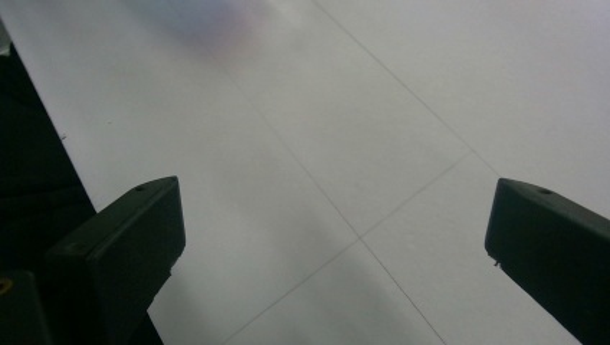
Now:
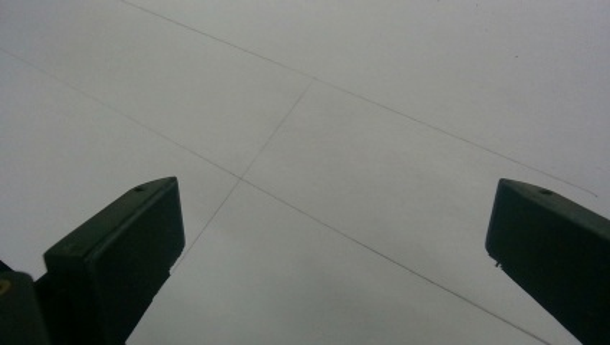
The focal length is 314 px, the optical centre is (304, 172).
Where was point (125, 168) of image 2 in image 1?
[242, 172]
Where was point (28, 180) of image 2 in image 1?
[146, 143]
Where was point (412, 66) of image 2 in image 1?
[591, 181]
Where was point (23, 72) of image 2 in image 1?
[174, 22]
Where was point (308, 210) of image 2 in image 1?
[421, 308]
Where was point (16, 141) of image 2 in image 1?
[147, 95]
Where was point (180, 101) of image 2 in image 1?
[318, 117]
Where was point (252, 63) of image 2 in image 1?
[407, 104]
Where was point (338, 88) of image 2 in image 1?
[495, 173]
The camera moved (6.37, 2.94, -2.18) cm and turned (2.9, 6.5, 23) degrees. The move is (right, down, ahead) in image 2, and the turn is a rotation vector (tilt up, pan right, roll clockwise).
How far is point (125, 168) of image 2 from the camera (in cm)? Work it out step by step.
Same point in image 1: (242, 172)
Lens distortion: small
With the camera's turn undone = (242, 172) rotated by (-2.9, -6.5, -23) degrees = (213, 220)
Disparity in x = 213 - 125 = 88 px
Pixels from centre = 213 - 304 = -91 px
Depth = (focal length * move right - pixels from centre * move ahead) / disparity = (314 * 6.37 - (-91) * (-2.18)) / 88 = (2000.18 - 198.38) / 88 = 1801.8 / 88 = 20.5 cm
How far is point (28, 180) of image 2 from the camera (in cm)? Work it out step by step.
Same point in image 1: (146, 143)
Lens distortion: small
With the camera's turn undone = (146, 143) rotated by (-2.9, -6.5, -23) degrees = (104, 233)
Disparity in x = 104 - 28 = 76 px
Pixels from centre = 104 - 304 = -200 px
Depth = (focal length * move right - pixels from centre * move ahead) / disparity = (314 * 6.37 - (-200) * (-2.18)) / 76 = (2000.18 - 436) / 76 = 1564.18 / 76 = 20.6 cm
